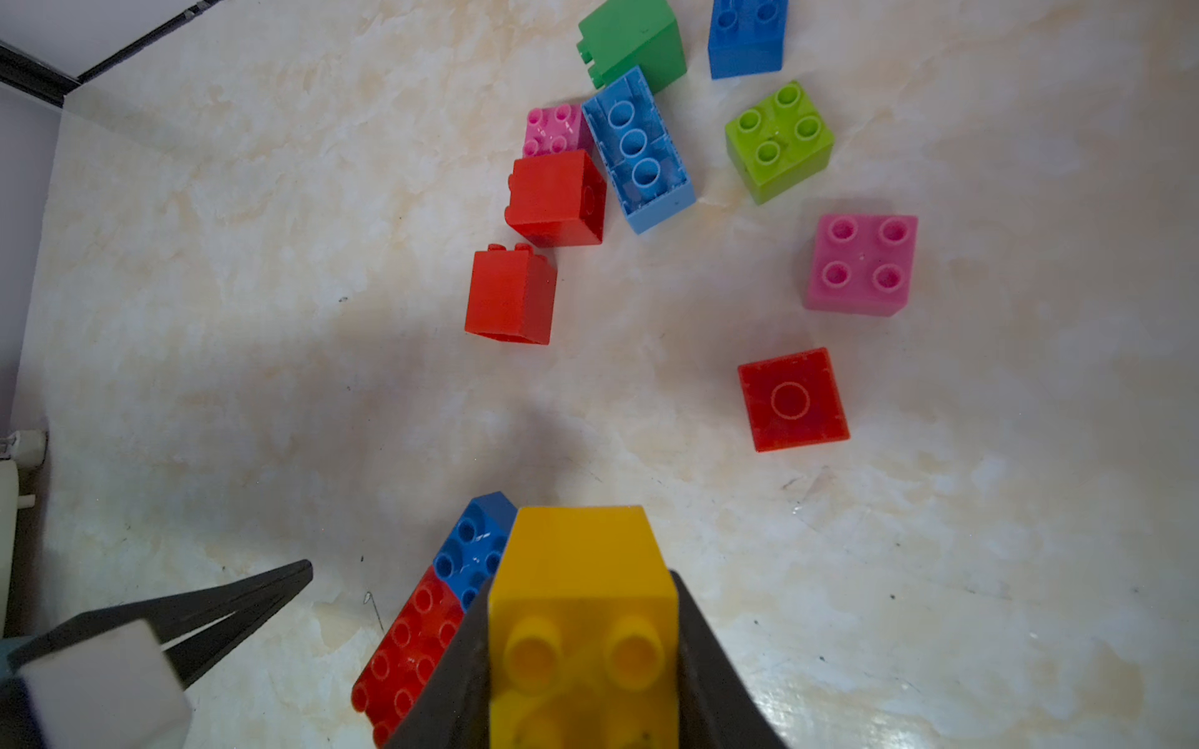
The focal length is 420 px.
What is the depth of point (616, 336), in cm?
21.3
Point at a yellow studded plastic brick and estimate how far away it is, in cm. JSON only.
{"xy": [584, 597], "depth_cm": 7.1}
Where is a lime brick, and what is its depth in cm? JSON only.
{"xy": [780, 138], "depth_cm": 17.3}
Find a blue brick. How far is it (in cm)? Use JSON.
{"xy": [656, 191], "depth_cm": 19.4}
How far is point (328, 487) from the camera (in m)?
0.276
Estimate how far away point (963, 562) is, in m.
0.152
